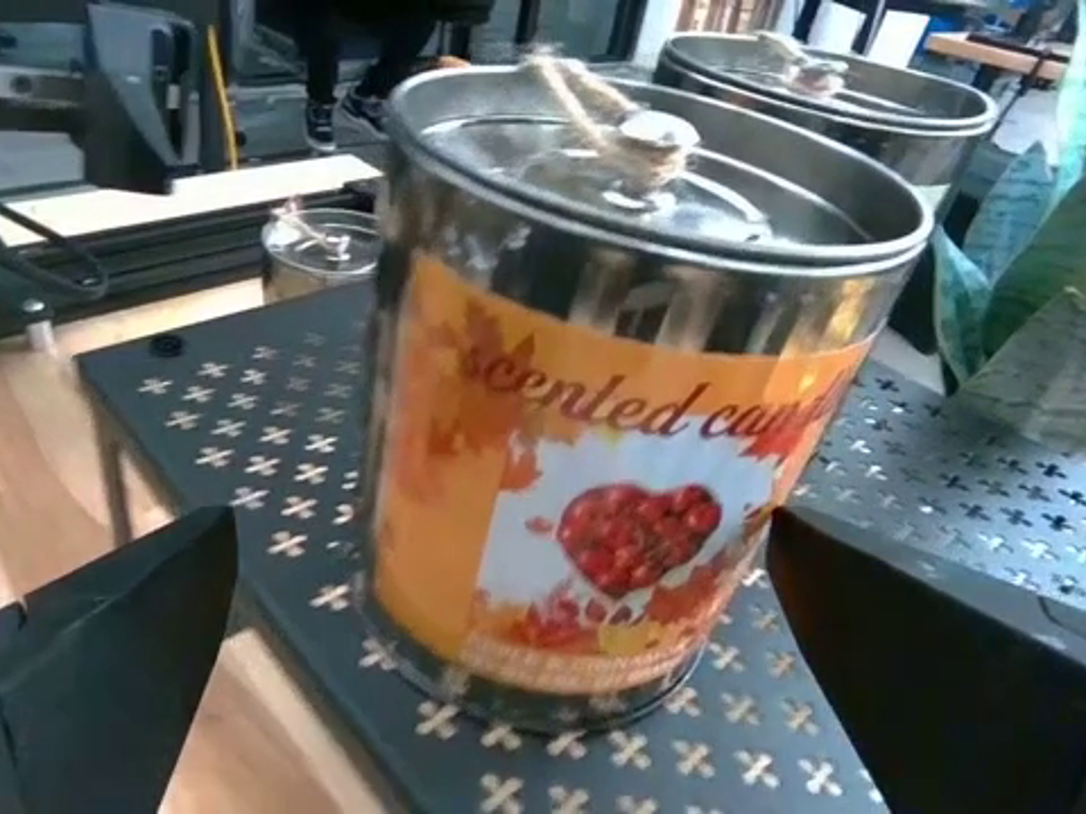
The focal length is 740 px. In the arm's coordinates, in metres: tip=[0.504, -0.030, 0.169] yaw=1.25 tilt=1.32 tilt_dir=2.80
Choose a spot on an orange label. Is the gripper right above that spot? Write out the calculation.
Orange label: pixel (618, 430)
Spot straight below the gripper: (517, 531)
Offset right in the picture ≈ 0.008 m
Offset up in the picture ≈ -0.008 m, ignoring height (the point only appears above the landing spot because of the viewpoint)
Picture right, in the arm's axes = (cos(yaw), sin(yaw)) = (cos(1.25), sin(1.25)) = (0.315, 0.949)
Picture up, in the arm's axes = (-sin(yaw), cos(yaw)) = (-0.949, 0.315)
Move = offset right · picture right + offset up · picture up = 0.008 · (0.315, 0.949) + (-0.008) · (-0.949, 0.315) = (0.010, 0.005) m
New position = tip + move = (0.504, -0.030) + (0.010, 0.005) = (0.514, -0.025) m
Distance to move = √(0.010² + 0.005²) = 0.011 m
Lined up (within 0.02 m)? 0.011 < 0.02, so yes
